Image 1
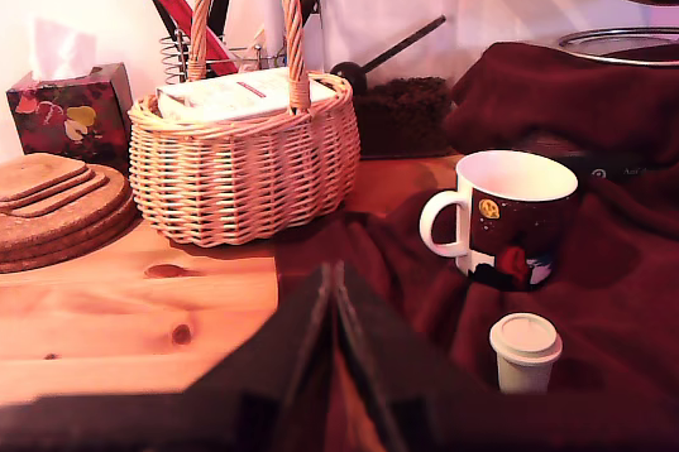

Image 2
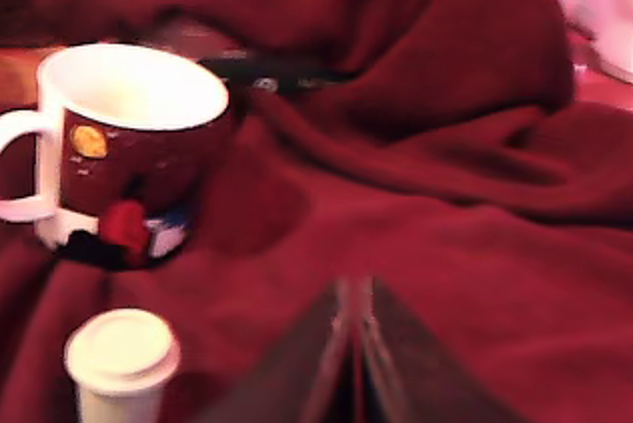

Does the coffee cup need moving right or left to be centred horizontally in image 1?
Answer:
Left.
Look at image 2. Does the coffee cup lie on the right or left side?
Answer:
Left.
